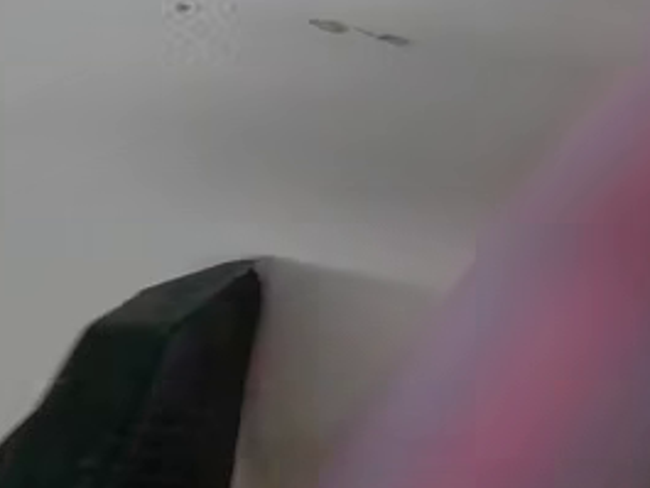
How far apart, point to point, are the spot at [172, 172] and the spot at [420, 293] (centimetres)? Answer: I'd say 3.3 centimetres.
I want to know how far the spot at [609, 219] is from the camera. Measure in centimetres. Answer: I'd estimate 10.0 centimetres.
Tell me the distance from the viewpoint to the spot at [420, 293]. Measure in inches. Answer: It's roughly 4.1 inches from the lens.
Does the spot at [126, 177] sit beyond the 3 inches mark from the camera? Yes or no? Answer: Yes
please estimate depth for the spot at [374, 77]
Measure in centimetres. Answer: About 11.3 centimetres from the camera.
